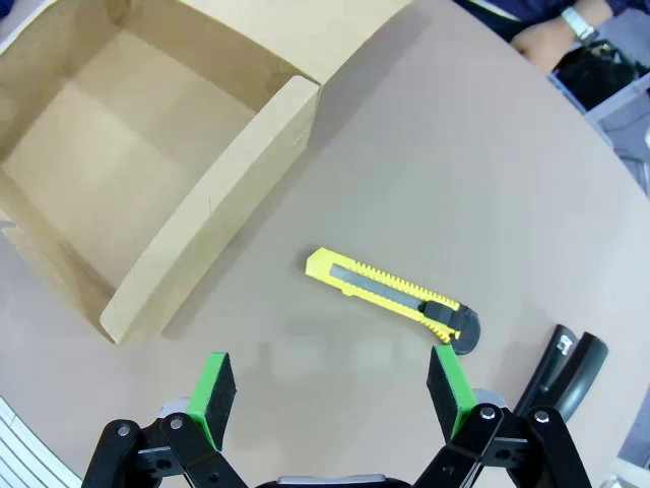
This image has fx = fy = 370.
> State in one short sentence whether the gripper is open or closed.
The gripper is open.
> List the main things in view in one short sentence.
A cardboard box, a utility knife, a black stapler-like object, a gripper and part of a person's arm are in view around a table.
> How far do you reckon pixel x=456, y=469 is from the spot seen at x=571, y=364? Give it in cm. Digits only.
24.9
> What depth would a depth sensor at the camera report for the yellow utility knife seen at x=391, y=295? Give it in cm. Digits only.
26.8
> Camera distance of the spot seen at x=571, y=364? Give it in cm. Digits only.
24.8
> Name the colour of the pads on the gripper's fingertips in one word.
Green
